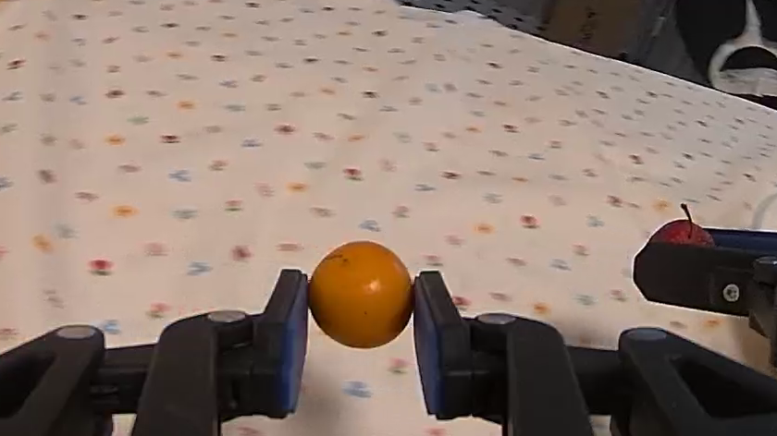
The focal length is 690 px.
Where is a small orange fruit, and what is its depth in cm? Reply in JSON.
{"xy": [358, 284], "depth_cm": 14.2}
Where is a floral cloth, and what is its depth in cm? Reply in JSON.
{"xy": [137, 139], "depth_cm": 30.5}
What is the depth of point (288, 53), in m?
0.410
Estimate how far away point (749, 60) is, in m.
1.111
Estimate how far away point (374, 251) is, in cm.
15.0
